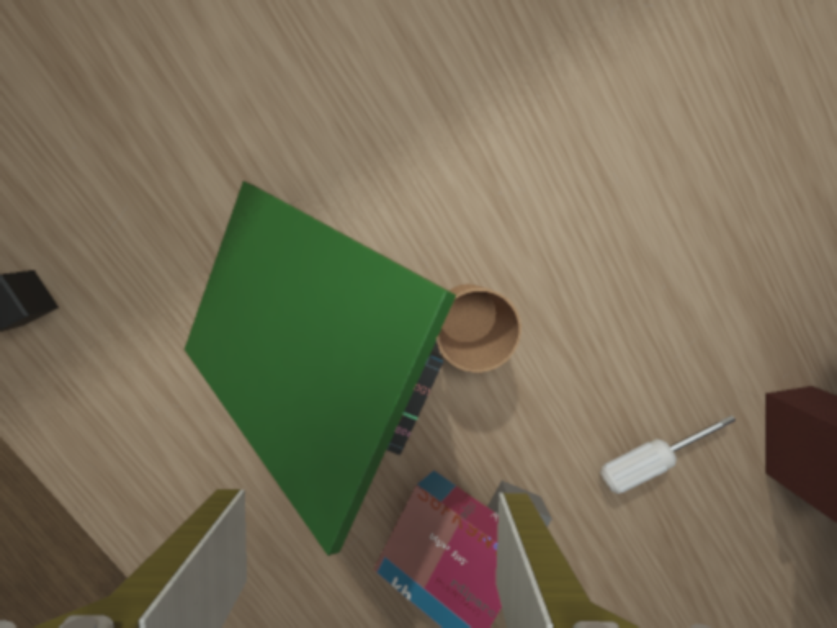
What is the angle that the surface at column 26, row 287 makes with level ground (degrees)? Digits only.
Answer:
90
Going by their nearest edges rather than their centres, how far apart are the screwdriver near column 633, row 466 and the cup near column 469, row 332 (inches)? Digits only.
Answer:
5.1
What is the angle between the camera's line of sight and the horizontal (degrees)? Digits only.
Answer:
78
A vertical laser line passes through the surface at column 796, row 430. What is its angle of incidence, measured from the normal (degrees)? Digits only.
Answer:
90
